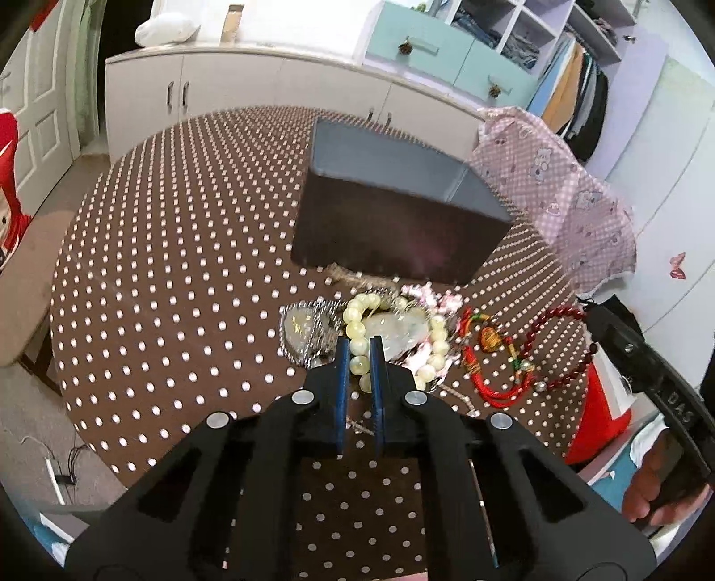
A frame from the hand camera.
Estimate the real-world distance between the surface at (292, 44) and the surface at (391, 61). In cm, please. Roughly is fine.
Looks like 55 cm.
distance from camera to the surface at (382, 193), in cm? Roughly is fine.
14 cm or so.
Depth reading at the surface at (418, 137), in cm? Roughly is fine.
That's 93 cm.
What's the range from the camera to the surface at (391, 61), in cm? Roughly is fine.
Roughly 78 cm from the viewpoint.
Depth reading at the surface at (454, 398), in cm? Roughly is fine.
I'd estimate 14 cm.
